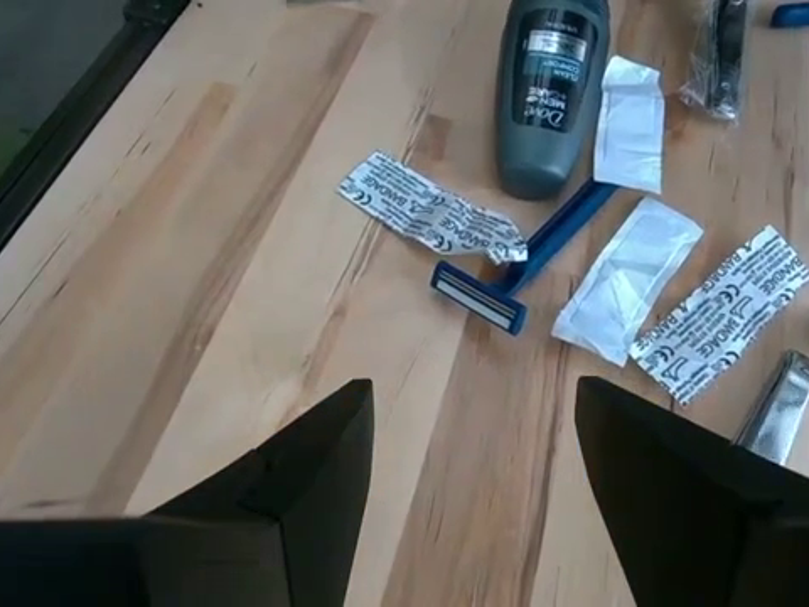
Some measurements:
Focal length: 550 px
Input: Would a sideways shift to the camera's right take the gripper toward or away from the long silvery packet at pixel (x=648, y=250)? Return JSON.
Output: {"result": "toward"}
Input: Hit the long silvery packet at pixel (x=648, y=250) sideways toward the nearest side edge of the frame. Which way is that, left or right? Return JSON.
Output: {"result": "right"}
